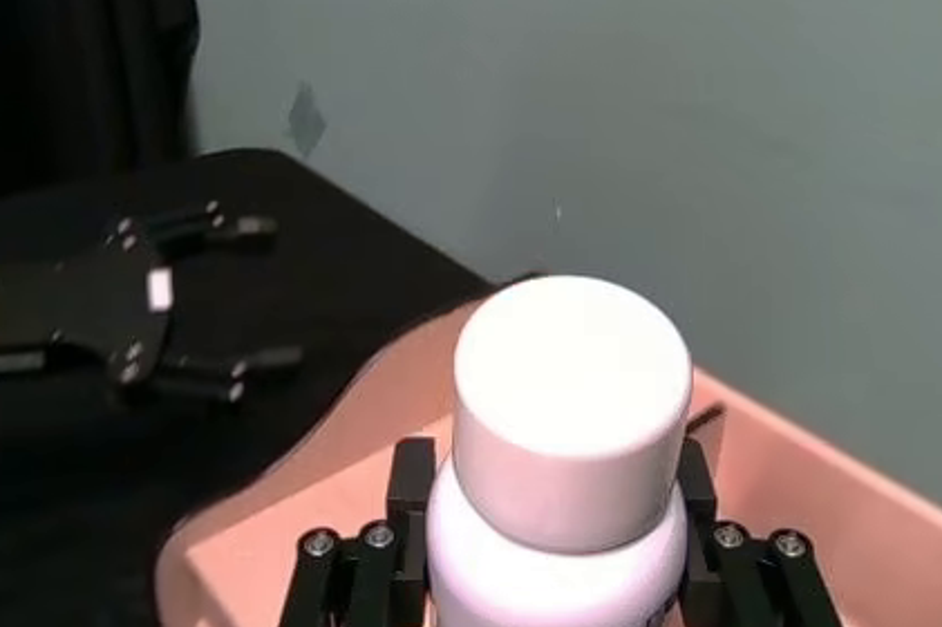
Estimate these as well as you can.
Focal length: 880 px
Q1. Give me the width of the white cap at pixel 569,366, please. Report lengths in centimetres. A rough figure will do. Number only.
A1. 3

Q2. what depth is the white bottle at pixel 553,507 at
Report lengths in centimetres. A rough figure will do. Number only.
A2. 12

